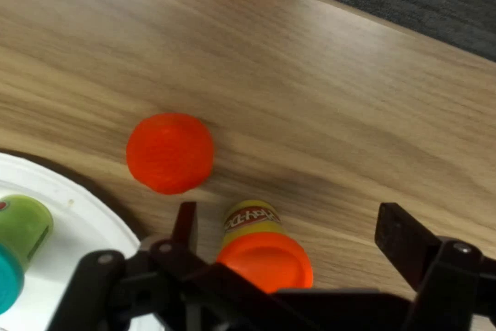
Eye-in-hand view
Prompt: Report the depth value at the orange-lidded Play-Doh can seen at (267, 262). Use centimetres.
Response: 16.6 cm

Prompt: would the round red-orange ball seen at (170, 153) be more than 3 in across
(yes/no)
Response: no

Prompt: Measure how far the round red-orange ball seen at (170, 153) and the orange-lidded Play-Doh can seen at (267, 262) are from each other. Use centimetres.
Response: 7.1 cm

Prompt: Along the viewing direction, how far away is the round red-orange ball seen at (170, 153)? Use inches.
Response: 6.2 in

